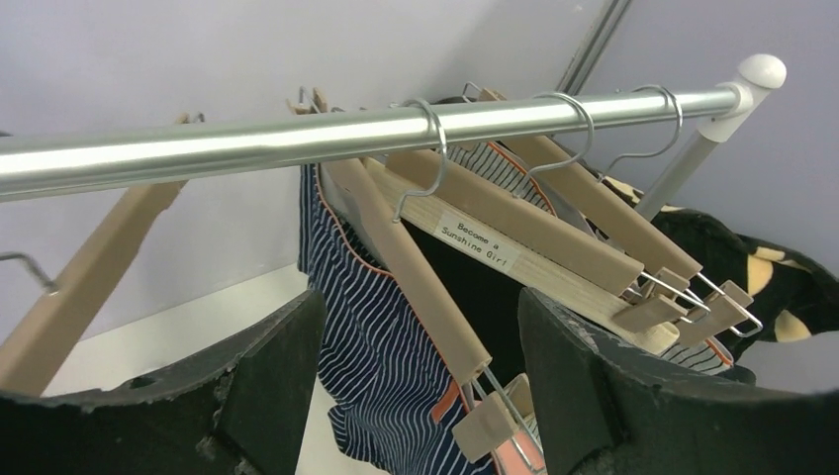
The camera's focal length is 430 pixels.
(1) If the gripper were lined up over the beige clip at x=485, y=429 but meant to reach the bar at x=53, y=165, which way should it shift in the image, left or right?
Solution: left
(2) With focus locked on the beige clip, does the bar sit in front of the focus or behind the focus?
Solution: in front of the focus
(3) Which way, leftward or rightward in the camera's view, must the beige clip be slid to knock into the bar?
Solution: leftward
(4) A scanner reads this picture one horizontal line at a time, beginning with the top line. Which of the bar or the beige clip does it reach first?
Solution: the bar
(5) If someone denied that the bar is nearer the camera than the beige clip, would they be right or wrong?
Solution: wrong
